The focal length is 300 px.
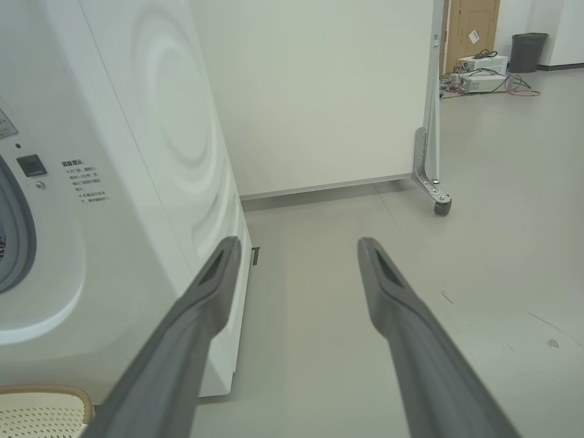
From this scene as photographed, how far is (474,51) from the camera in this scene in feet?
12.893

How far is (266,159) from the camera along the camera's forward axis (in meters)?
1.107

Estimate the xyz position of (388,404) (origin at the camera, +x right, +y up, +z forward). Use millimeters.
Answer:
(172, -330, 506)

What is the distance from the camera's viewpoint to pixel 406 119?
1074 mm

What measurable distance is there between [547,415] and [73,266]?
74.7 cm

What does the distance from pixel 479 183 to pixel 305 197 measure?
2.286 feet

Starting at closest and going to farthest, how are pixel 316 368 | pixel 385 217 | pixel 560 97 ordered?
pixel 316 368 < pixel 385 217 < pixel 560 97

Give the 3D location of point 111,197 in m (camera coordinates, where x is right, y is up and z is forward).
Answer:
(-0.189, 0.022, 0.312)

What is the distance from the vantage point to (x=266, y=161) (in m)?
1.111

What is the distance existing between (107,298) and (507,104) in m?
2.829

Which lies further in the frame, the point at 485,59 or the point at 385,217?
the point at 485,59

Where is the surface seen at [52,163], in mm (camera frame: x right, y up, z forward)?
(-240, 56, 297)

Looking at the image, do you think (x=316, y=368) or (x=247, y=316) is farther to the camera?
(x=247, y=316)

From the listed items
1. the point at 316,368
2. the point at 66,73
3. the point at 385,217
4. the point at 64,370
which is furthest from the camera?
the point at 385,217

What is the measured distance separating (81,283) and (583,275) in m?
1.029

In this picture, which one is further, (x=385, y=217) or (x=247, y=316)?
(x=385, y=217)

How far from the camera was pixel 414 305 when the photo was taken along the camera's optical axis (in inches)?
3.26

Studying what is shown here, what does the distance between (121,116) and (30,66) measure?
0.269ft

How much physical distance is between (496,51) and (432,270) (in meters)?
4.548

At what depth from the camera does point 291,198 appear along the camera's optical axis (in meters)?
1.320

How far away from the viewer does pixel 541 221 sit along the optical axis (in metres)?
0.911

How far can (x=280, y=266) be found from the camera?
90.5cm

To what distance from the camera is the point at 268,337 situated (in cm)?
67.2
